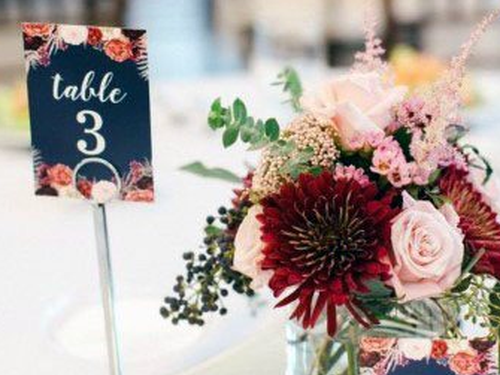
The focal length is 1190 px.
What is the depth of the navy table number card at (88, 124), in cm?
101.9
